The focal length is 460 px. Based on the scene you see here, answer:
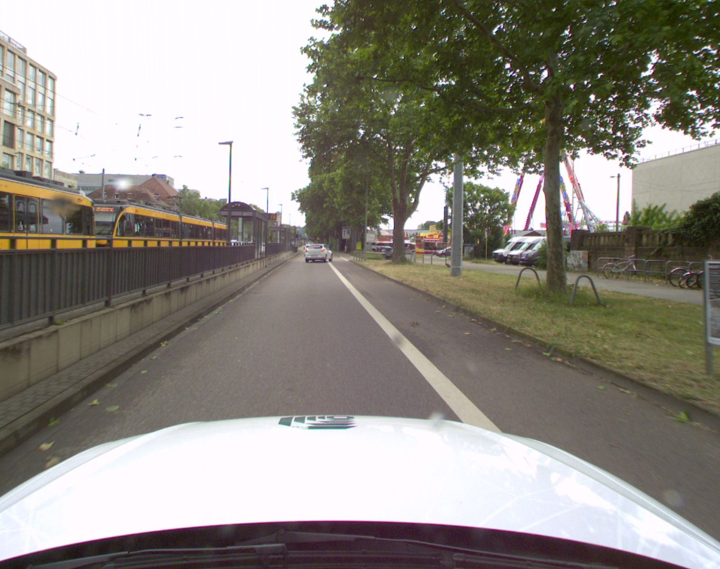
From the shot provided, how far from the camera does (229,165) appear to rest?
1628 centimetres

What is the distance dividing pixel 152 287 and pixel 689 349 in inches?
320

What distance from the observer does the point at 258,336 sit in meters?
7.51

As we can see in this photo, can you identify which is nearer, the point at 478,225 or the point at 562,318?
the point at 562,318

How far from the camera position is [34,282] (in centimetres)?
438

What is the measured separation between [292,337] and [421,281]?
1010cm

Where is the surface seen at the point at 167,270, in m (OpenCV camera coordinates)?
(-3.84, -0.27, 8.80)

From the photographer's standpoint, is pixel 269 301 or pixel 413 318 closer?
pixel 413 318

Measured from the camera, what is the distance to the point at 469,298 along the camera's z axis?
12.2 metres

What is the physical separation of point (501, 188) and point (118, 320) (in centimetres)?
5311

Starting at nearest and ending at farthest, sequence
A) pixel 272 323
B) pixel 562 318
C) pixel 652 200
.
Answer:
1. pixel 272 323
2. pixel 562 318
3. pixel 652 200

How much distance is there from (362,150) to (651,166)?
52.4m

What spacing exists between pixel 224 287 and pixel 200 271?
8.85ft

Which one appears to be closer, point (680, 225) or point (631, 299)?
point (631, 299)

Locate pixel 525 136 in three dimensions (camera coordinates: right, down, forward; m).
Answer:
(5.95, -5.39, 17.26)

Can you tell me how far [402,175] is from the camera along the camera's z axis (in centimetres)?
3326

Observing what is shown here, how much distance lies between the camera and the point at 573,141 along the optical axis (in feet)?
57.1

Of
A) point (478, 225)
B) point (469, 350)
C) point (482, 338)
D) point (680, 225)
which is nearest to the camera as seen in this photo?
point (469, 350)

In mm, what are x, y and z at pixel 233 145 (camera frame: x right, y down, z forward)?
(-4739, -5065, 16290)

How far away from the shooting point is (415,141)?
15.5 m

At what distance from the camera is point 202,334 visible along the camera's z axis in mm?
7529

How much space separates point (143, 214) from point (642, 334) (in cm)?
2738

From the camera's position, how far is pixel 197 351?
6.46m
